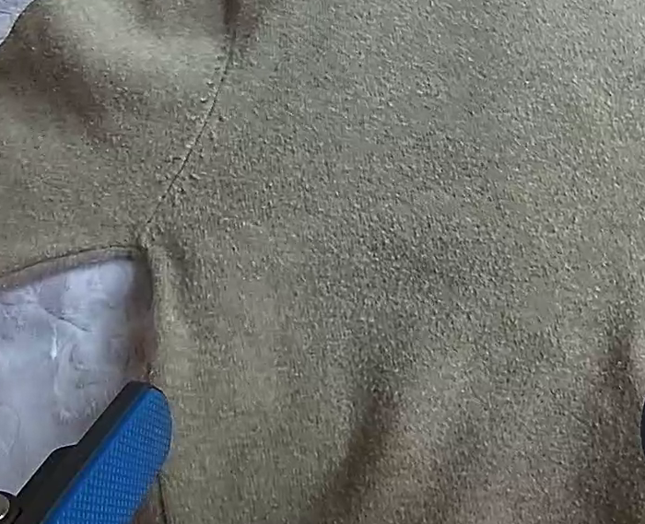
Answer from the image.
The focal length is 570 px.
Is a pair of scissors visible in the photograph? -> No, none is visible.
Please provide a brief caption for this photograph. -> A gripper is positioned beside a pilled knit garment spread over a pale surface.
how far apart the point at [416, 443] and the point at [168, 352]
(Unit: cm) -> 10.5
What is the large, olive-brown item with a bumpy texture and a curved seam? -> A knitted garment, likely a sweater.
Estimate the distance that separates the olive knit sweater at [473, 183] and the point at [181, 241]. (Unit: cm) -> 12.6
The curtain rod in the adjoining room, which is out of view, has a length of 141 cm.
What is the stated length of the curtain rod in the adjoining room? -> 141 cm
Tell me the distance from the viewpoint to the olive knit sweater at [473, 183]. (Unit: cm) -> 22.6
